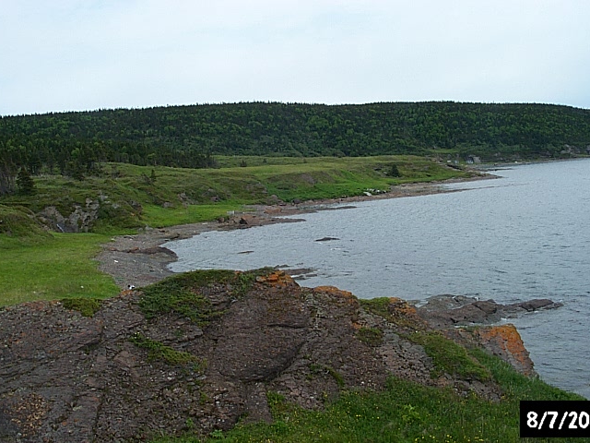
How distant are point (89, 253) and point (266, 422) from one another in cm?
3549

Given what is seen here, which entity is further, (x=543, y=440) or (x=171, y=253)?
(x=171, y=253)

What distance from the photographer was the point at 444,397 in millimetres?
14459

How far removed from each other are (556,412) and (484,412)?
1714 millimetres

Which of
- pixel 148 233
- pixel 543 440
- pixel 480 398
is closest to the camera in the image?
pixel 543 440

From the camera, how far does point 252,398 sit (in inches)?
554

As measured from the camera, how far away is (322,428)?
504 inches

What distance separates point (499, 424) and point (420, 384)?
229cm

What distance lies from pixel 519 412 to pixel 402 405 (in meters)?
2.88

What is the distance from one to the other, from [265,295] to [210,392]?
432 centimetres

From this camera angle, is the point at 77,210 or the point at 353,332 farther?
the point at 77,210

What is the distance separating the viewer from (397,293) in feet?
116

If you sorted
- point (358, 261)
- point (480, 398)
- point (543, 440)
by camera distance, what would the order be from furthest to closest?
point (358, 261)
point (480, 398)
point (543, 440)

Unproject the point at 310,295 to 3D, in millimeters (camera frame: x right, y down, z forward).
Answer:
(476, 2331, 18332)

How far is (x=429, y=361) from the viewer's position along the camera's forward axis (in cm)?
1611

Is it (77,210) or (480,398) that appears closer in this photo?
(480,398)

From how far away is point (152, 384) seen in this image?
14051 millimetres

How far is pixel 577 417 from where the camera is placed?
530 inches

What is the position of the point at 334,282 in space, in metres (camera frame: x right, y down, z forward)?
(2.61, 4.09, 38.93)

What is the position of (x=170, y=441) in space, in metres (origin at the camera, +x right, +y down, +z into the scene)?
(-2.65, 4.66, 12.35)

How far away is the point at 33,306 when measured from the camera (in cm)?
1615

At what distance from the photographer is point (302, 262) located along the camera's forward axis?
4741 cm

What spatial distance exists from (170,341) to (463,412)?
7.67 m
